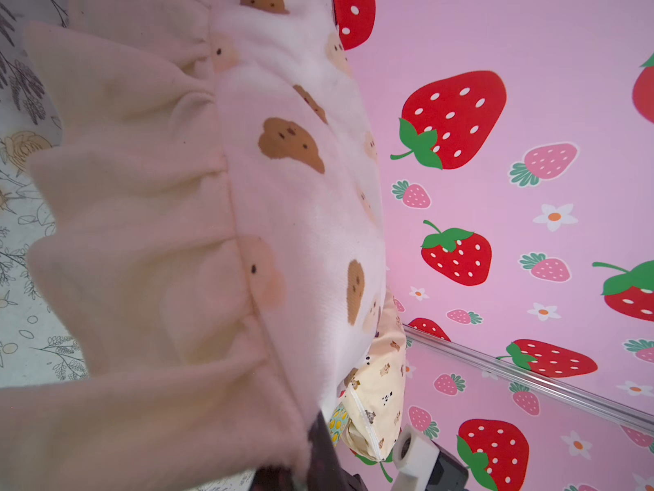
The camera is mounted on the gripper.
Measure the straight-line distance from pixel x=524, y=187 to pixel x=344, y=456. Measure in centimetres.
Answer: 80.0
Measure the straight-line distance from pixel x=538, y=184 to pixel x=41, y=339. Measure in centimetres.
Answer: 72.6
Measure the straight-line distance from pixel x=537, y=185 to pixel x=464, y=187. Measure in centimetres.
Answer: 11.9
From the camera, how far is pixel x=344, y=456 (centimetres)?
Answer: 80.6
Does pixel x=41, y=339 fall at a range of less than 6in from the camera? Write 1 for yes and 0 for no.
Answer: 0
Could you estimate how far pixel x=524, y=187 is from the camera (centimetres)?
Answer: 55.6
